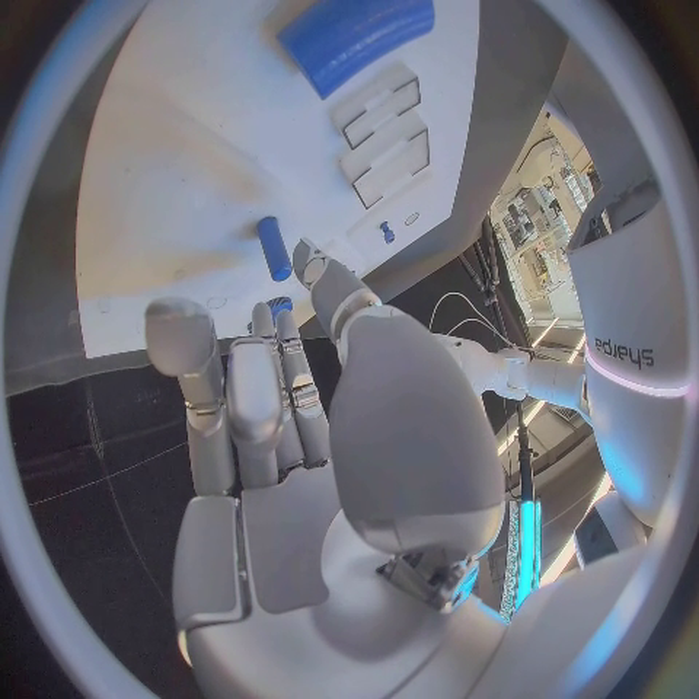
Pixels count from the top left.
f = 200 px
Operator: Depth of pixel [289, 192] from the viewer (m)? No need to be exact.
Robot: 0.13 m.
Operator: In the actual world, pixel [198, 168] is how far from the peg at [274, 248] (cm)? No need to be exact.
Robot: 6 cm.
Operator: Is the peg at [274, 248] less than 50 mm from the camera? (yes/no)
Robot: No.
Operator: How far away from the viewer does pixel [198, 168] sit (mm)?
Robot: 74 mm.
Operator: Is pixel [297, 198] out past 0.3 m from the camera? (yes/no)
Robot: No.
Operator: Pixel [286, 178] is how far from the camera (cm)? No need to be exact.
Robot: 11 cm.
